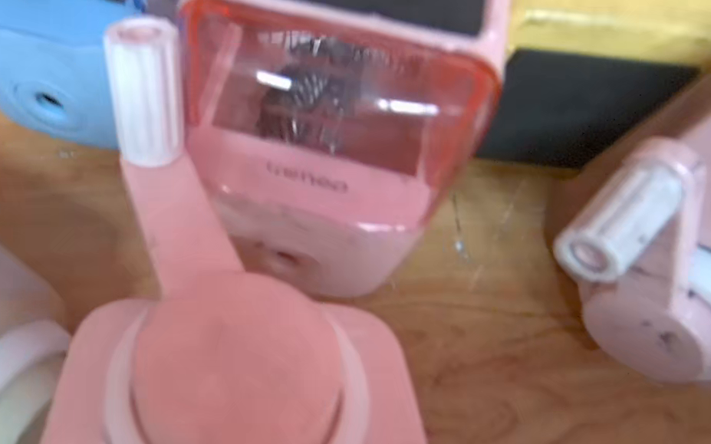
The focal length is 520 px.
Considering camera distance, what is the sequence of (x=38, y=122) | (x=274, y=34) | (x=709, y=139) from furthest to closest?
(x=38, y=122) > (x=709, y=139) > (x=274, y=34)

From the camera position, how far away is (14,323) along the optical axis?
0.095 metres

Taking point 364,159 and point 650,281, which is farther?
point 650,281

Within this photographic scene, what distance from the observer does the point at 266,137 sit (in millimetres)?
102

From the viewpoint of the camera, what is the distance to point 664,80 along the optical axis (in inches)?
5.29

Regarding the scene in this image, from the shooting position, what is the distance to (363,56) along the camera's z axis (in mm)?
91

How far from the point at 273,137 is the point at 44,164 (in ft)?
0.317

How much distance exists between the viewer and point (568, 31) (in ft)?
0.406

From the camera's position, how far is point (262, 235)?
0.385 ft

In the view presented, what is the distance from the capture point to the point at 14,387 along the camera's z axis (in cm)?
9.1

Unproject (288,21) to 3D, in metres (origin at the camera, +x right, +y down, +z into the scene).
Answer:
(-0.012, -0.030, 0.088)

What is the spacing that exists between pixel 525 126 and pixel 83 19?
0.114 meters

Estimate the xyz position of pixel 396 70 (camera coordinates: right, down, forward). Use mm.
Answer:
(5, -23, 92)

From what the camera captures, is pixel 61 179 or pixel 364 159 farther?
pixel 61 179

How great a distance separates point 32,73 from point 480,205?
0.133 metres

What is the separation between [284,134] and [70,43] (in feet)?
0.200

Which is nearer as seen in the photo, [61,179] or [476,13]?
[476,13]

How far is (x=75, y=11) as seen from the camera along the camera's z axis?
0.115 meters

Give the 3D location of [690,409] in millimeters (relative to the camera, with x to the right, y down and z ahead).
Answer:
(86, 48, 158)

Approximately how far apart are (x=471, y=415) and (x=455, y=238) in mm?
48

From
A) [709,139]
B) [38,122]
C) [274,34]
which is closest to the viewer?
[274,34]

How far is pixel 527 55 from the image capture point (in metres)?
0.128
